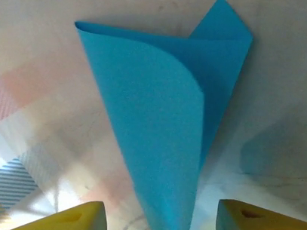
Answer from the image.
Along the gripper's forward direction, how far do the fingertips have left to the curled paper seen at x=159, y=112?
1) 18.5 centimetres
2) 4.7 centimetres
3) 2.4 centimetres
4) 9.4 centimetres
3
